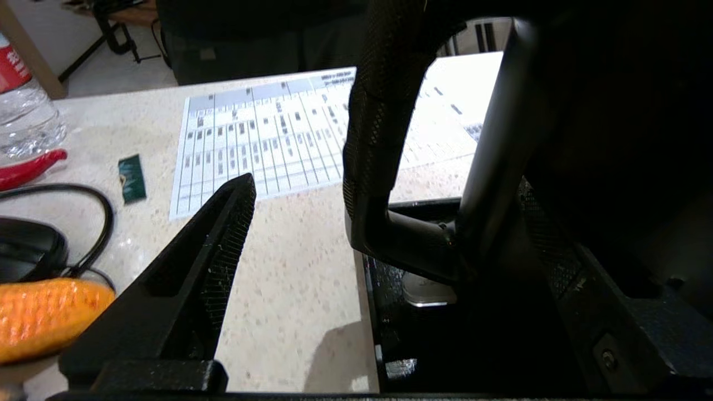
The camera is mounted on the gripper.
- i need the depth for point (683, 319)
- 2.7 in
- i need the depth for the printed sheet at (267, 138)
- 13.9 in
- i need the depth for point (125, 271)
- 9.5 in
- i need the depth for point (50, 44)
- 87.9 in
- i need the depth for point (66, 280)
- 7.9 in
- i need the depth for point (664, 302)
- 2.9 in
